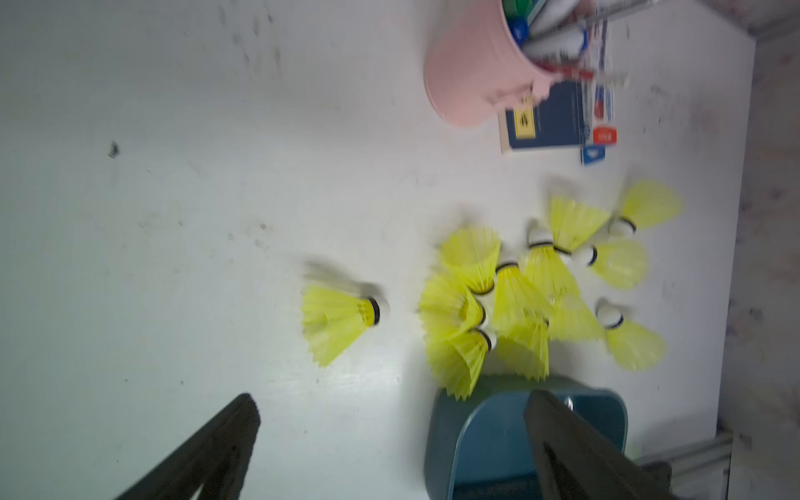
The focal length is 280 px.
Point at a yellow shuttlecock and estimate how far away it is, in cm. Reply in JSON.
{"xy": [471, 248], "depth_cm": 29.5}
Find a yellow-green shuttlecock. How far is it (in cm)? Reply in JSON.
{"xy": [615, 259], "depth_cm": 36.5}
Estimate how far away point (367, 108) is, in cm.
27.5
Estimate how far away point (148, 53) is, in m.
0.217
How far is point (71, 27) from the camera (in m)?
0.202
